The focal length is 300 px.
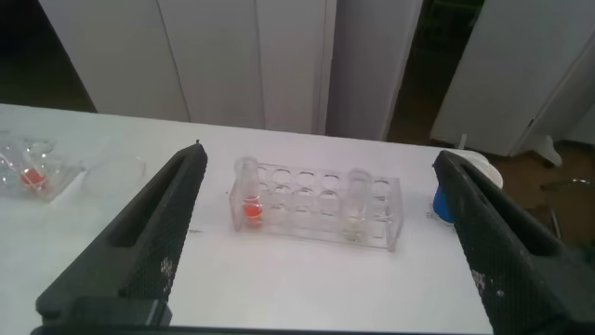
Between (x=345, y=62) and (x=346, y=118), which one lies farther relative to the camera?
(x=346, y=118)

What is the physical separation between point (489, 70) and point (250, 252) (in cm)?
137.0

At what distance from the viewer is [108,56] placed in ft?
4.200

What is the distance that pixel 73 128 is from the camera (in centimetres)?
61.9

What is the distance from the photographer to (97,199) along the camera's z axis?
489mm

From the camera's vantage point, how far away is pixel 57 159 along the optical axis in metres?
0.525

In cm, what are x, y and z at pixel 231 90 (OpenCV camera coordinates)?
(-30.2, -37.7, 142.0)

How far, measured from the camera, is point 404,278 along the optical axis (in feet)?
1.316

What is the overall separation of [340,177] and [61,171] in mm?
483

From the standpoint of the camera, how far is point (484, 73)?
1.313 meters

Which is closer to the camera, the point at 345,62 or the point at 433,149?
the point at 433,149

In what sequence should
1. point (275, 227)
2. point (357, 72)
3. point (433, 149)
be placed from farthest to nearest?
1. point (357, 72)
2. point (433, 149)
3. point (275, 227)

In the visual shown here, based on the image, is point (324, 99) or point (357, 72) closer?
point (324, 99)

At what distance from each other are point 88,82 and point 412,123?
1.706 metres

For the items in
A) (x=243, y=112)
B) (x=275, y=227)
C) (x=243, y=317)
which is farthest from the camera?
(x=243, y=112)

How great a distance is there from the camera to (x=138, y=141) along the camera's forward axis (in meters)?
0.593

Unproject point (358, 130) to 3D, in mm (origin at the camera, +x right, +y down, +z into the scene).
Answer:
(284, -180, 1357)

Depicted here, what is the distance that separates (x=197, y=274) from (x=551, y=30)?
1477 mm

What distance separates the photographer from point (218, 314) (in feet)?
1.208

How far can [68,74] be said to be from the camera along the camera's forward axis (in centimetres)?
237.8

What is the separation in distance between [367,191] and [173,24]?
1214 mm

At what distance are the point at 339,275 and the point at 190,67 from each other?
1.262 m

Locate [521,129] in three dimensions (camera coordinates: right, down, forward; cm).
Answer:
(107.2, -19.5, 141.7)
